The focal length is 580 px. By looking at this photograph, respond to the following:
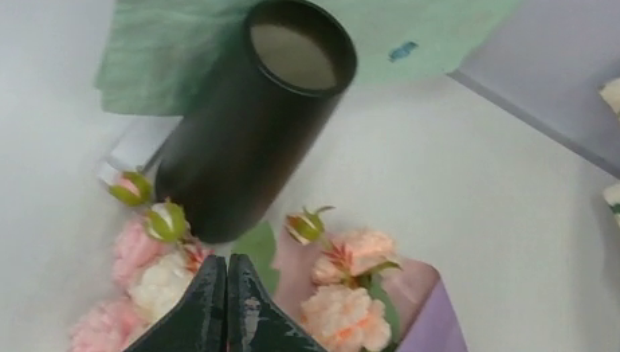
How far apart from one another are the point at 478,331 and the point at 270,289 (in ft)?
0.667

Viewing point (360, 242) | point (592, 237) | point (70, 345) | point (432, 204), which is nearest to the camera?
point (70, 345)

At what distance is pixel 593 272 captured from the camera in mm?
640

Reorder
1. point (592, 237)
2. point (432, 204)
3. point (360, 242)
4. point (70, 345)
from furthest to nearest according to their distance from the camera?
point (592, 237) > point (432, 204) > point (360, 242) > point (70, 345)

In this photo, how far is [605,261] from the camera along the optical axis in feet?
2.144

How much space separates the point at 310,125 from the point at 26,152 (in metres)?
0.256

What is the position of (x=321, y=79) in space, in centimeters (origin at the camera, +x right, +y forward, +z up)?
(0.5, 33.2, 5.4)

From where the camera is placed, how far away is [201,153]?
39.7 centimetres

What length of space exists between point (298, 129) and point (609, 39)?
42.6 cm

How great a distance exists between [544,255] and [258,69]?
16.83 inches

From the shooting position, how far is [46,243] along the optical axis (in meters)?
0.430

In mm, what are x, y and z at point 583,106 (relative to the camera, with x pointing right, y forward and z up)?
(301, 694, 76)

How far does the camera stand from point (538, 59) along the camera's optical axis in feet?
2.198

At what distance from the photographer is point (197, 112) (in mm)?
386

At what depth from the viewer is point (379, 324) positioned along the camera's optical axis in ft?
1.508

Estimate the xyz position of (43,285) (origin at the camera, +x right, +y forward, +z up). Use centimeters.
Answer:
(-20.3, 41.6, -8.3)

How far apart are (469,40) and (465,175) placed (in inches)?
5.45

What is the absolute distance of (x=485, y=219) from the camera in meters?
0.615

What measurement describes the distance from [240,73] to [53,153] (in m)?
0.223

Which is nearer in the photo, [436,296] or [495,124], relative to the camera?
[436,296]

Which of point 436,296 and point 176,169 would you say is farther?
point 436,296

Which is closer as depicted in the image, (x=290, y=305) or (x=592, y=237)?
(x=290, y=305)

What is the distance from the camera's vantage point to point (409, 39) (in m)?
0.526
